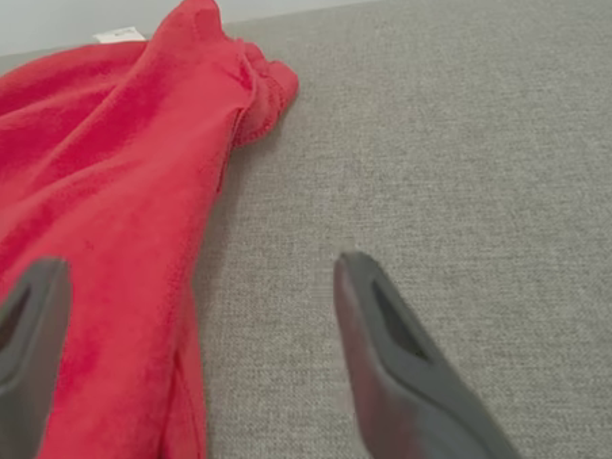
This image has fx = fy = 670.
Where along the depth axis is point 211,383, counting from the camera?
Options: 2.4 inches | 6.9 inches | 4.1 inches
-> 6.9 inches
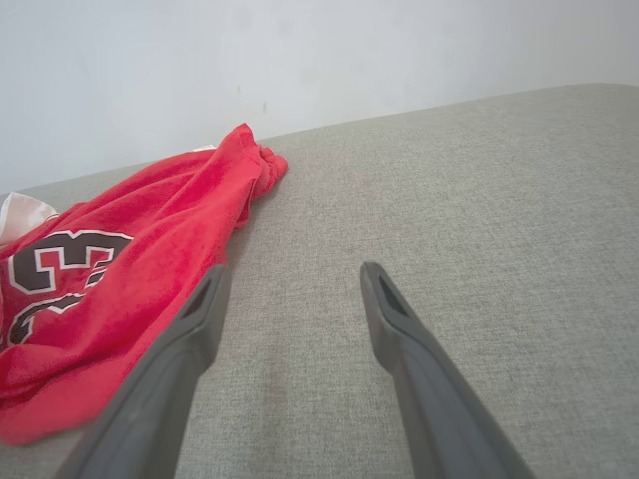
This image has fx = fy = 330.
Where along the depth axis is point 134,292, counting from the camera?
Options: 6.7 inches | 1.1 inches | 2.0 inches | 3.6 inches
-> 6.7 inches
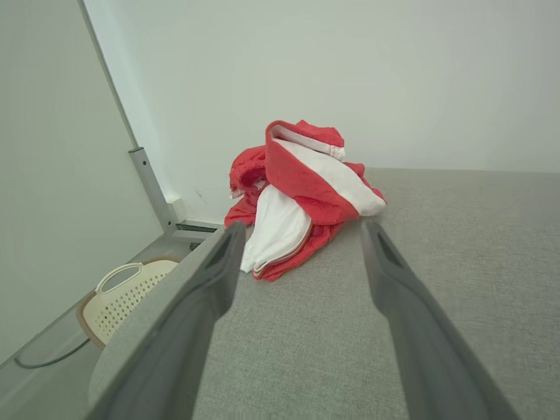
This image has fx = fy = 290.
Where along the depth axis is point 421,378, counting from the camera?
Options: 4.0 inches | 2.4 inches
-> 2.4 inches
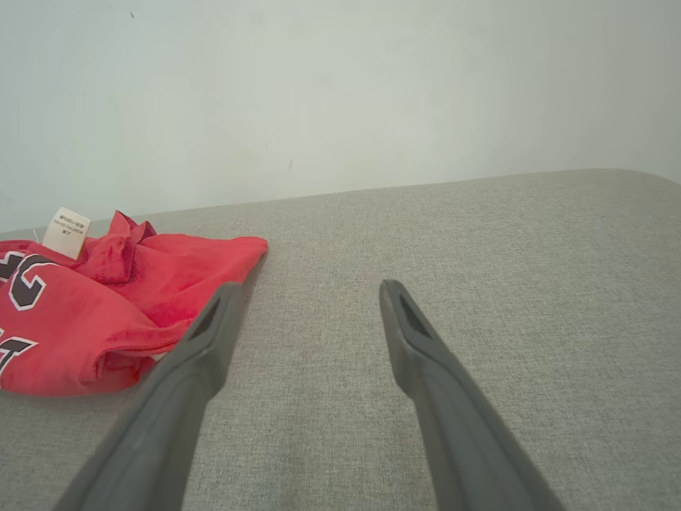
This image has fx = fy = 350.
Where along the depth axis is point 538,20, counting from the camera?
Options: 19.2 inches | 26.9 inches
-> 19.2 inches
